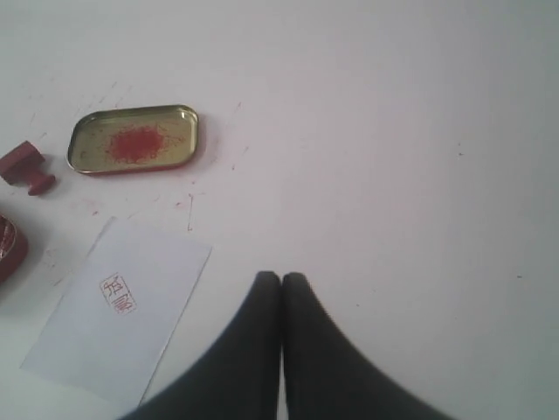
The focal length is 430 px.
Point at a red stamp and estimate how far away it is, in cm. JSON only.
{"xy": [115, 290], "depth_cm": 37.5}
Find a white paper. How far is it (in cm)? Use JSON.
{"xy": [103, 340], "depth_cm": 35.2}
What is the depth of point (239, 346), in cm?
8.0
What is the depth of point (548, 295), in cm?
35.8
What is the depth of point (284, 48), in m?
0.545
